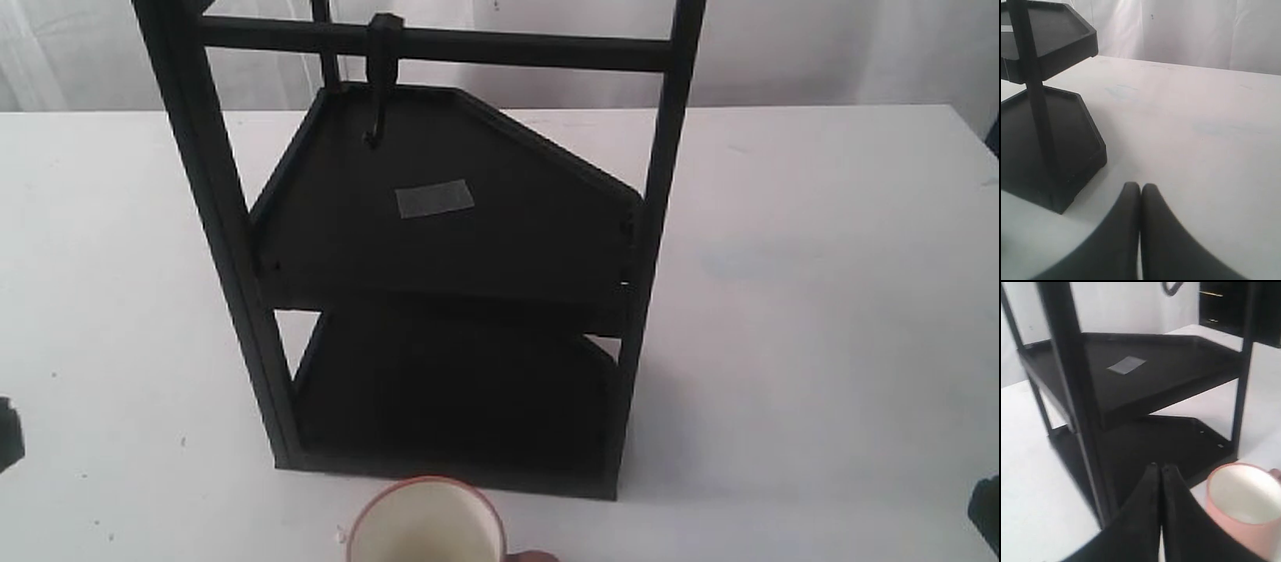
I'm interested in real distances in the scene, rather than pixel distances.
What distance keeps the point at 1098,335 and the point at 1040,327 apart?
39.6 centimetres

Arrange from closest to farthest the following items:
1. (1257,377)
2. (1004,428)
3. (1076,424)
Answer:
(1076,424), (1004,428), (1257,377)

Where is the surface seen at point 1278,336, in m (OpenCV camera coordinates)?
(1.177, -0.729, 2.376)

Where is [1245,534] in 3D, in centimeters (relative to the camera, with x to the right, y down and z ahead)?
(9.9, 10.5, 27.2)

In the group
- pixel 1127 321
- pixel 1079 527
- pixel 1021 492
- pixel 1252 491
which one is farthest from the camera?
pixel 1127 321

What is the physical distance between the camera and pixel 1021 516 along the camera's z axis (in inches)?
15.96

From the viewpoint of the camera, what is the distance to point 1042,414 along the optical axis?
0.486 meters

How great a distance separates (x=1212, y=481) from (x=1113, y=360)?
19.9 cm

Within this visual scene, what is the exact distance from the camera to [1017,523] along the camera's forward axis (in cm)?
39.6

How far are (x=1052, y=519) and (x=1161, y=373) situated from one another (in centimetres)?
23.9

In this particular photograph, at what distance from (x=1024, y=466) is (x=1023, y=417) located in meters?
0.171

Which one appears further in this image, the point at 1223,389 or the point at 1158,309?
the point at 1158,309

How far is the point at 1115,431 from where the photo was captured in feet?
1.737

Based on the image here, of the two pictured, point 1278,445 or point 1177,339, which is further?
point 1278,445

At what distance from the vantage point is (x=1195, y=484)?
41.3 centimetres

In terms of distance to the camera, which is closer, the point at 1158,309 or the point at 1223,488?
the point at 1223,488

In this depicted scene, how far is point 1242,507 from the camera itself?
0.357 metres

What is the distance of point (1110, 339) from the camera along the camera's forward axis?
444 mm

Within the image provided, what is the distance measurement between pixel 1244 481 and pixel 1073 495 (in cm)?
24.0

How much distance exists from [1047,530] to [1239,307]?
269.6 cm

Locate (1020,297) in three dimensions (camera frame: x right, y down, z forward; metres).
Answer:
(-0.293, -0.306, 0.714)

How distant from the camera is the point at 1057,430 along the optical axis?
1.723 feet

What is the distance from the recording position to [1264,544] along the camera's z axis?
11.01 inches
